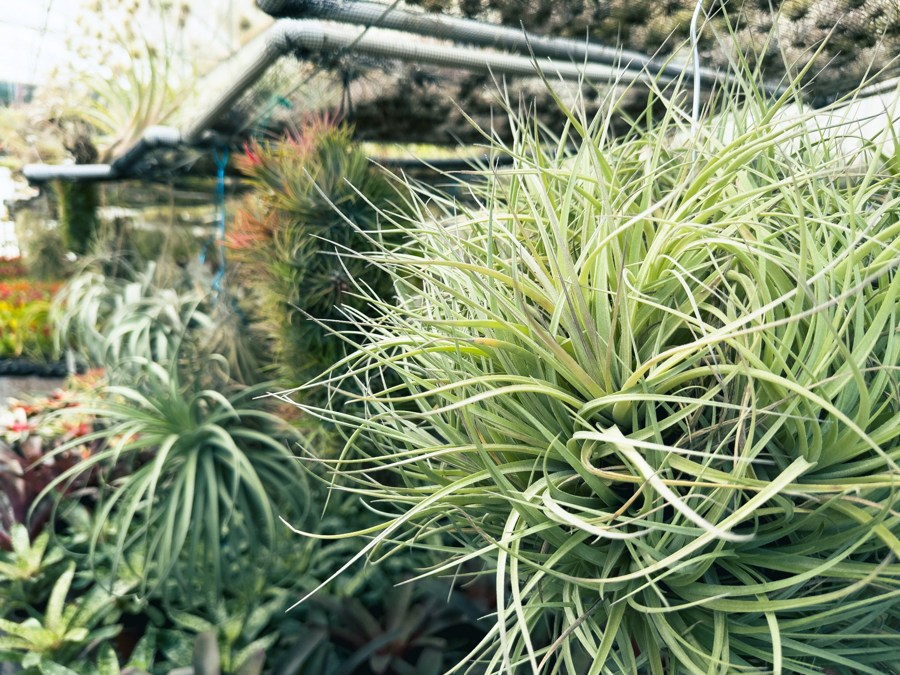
What would you say the width of the rosette of leaves at pixel <189, 478> is, in millimetres? Leave out the unit.

337

Estimate how far from the lens the rosette of leaves at pixel <189, 478> is. (Unit: millimetres) Leave out the unit.

839

